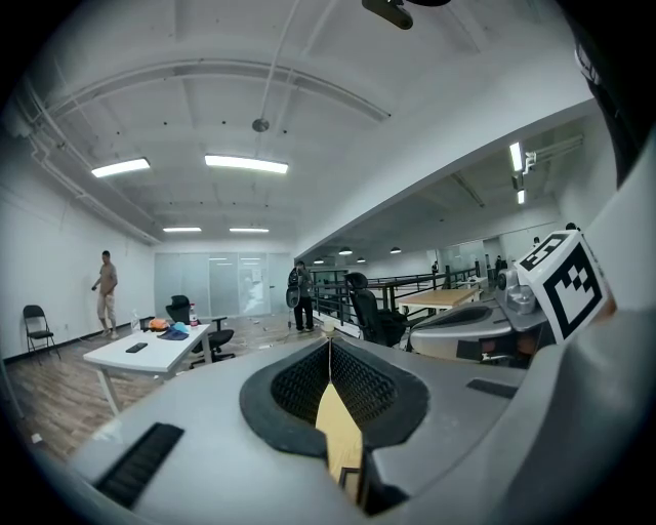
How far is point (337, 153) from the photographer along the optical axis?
290.6 centimetres

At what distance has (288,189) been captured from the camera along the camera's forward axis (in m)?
4.111

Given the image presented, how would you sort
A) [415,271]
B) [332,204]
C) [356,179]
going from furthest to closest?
[415,271] > [332,204] > [356,179]

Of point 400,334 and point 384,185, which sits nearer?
point 400,334

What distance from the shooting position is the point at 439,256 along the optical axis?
733.5cm

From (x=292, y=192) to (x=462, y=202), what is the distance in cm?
618.6

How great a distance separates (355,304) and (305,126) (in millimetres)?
2973

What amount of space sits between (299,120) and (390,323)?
3219mm

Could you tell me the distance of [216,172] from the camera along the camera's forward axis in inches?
114.18

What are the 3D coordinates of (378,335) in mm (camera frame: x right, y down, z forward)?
(401, 600, 1159)

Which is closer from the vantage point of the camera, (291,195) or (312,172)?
(312,172)

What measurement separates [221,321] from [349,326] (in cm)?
412.9

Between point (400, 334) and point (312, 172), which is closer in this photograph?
point (400, 334)

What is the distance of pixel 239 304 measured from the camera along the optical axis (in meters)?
5.178

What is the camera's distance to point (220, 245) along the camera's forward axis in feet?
17.137

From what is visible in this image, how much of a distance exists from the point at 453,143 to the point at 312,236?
396.0 cm

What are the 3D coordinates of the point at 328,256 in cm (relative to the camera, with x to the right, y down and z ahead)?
(-4.5, -25.0, 699.2)

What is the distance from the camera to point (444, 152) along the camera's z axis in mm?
1228

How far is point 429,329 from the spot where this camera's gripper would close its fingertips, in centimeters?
10.3

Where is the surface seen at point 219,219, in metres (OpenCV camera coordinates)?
(-4.238, -1.644, 5.143)

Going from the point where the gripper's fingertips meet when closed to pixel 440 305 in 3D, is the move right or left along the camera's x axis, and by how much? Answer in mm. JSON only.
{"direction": "right", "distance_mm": 1272}

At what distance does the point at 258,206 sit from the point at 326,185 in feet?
8.676

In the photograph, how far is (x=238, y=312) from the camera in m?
5.111

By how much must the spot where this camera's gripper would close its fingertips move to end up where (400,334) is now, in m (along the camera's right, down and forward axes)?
(0.607, 0.578, 1.095)

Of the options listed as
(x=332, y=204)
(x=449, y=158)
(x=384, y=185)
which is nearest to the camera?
(x=449, y=158)

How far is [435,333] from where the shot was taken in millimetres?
128

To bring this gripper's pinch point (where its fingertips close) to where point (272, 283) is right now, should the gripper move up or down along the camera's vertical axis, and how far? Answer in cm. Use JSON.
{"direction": "down", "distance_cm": 79.0}
